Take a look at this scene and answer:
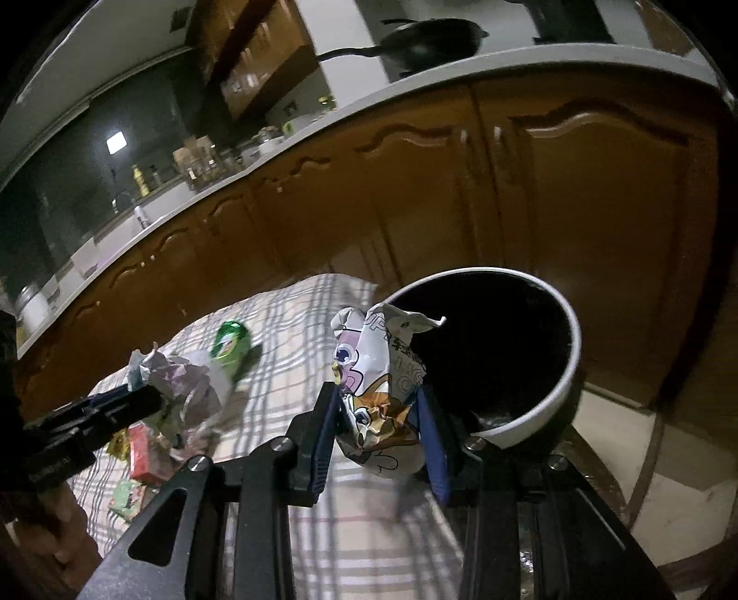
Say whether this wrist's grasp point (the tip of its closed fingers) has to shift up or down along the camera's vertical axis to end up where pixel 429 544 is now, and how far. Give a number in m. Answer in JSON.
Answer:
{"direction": "down", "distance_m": 0.118}

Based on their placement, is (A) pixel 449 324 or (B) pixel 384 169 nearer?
(A) pixel 449 324

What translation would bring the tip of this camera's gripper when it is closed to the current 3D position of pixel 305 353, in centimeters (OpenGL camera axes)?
(-7.9, -0.3, -18.2)

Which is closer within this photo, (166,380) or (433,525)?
(166,380)

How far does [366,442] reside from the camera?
10.1 cm

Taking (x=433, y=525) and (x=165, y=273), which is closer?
(x=433, y=525)

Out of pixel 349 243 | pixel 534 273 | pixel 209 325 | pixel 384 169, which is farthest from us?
pixel 349 243

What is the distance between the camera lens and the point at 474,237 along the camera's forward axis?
2.002ft

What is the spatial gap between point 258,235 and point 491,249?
1337 mm

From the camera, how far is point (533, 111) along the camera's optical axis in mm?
326

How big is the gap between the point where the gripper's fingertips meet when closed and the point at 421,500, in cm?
12.3

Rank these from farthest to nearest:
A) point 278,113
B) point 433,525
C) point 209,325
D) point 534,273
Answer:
point 278,113
point 534,273
point 209,325
point 433,525

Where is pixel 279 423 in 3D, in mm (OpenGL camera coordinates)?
(-93, -103, -252)

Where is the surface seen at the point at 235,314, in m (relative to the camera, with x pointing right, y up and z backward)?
(-0.254, 0.007, -0.474)

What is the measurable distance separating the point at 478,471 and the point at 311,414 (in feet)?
0.195

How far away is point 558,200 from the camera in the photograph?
0.403 meters

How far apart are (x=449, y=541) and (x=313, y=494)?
16.2cm

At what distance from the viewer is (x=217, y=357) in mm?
329

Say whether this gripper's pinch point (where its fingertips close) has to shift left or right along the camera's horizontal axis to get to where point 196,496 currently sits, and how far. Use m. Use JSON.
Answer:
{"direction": "left", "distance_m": 0.047}

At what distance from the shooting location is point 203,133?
1.536 meters

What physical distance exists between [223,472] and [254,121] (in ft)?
8.285

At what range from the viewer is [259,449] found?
7.4 centimetres

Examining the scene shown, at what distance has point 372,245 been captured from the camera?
0.928 meters

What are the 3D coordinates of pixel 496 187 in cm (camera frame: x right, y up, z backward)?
(24.3, 25.9, -48.5)

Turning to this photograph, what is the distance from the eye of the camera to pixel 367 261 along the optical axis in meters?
1.019

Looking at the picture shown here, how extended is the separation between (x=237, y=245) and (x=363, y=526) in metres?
1.593
